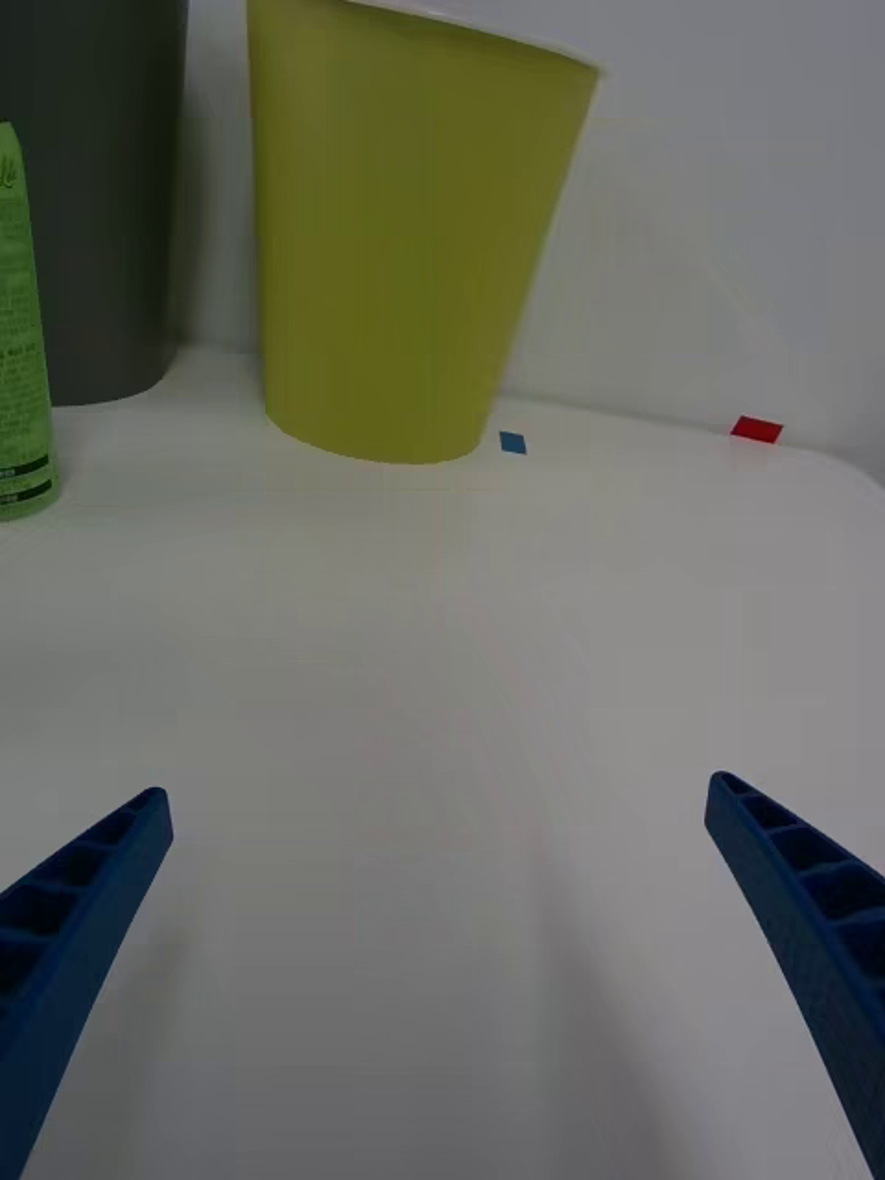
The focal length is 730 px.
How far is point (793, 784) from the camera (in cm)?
28.7
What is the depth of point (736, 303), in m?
0.58
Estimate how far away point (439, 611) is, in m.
0.34
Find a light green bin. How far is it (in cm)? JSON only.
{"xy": [415, 224], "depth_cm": 37.8}
